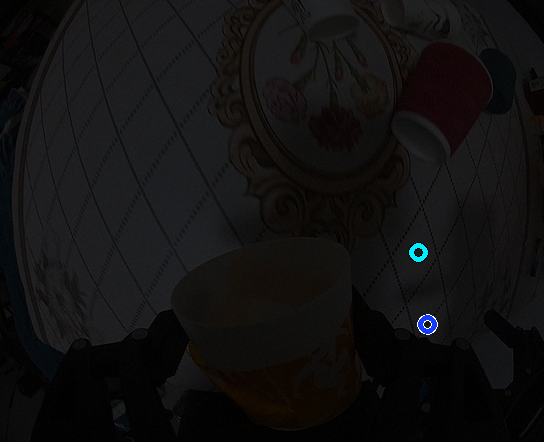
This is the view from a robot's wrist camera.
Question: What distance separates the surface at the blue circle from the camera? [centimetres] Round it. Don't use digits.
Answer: twenty-four centimetres

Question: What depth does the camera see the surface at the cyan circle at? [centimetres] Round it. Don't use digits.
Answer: twenty-three centimetres

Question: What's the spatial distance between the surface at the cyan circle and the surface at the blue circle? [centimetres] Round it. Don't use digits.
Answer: twelve centimetres

